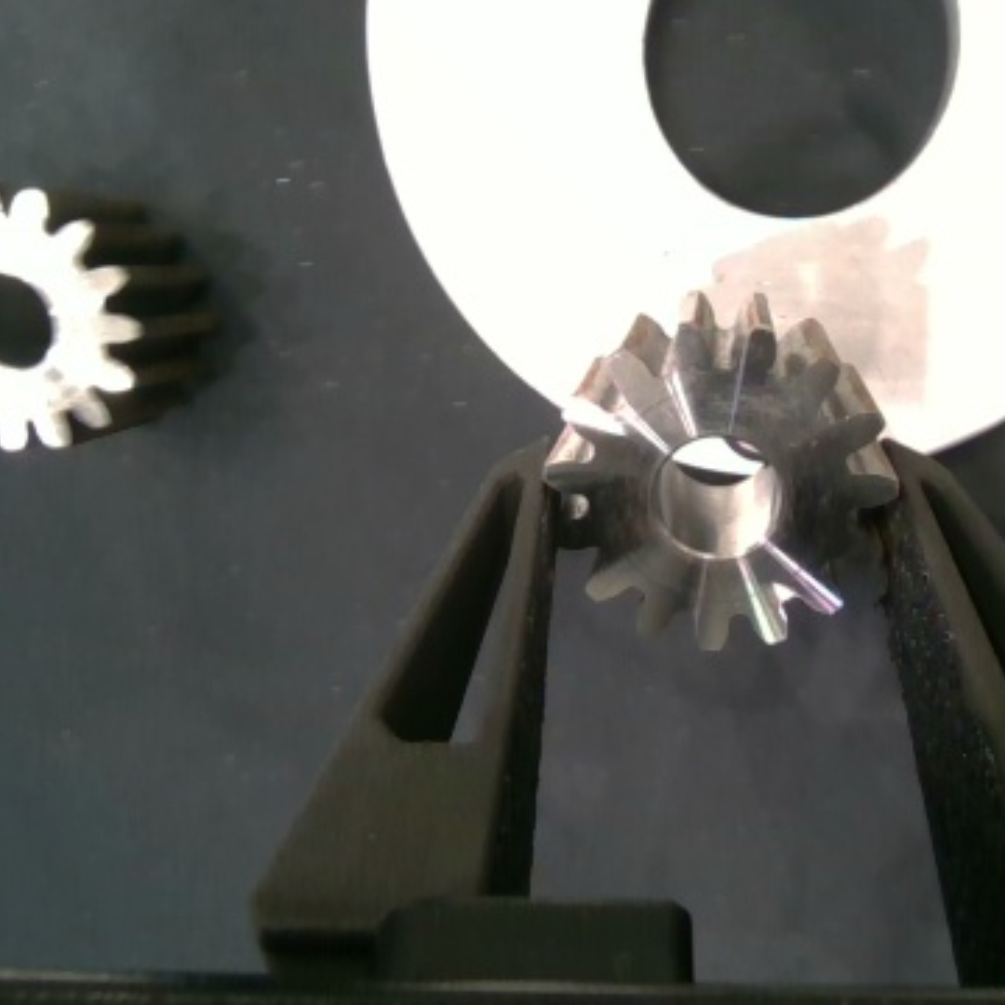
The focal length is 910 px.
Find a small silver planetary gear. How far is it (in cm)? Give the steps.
Pixel: (57, 325)
Edges: (25, 441), (63, 195)
Size in the image = √((63 - 25)² + (441 - 195)²) = 249 px
Real size ≈ 4.0 cm
Distance = focal length × real size / size in the image = 910 × 4.0 / 249 = 14.6 cm
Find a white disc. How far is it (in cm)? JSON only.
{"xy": [975, 277], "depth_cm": 15.1}
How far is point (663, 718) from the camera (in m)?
0.183
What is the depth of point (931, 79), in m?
0.147
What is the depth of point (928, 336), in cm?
15.4
